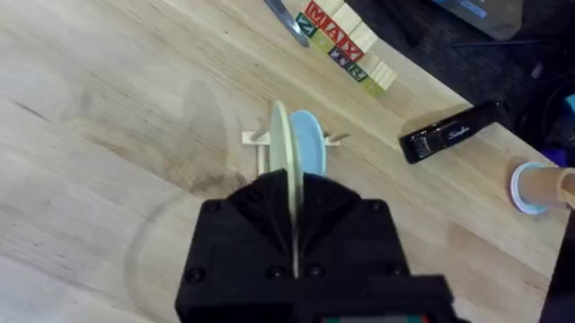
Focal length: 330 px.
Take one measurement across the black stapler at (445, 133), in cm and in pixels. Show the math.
Actual size ≈ 15.9 cm
Opposite edges: (403, 152), (500, 110)
Apparent size = √((500 − 403)² + (152 − 110)²) = 106 px
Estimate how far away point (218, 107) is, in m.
0.397
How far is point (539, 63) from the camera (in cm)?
178.1
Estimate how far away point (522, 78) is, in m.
1.743
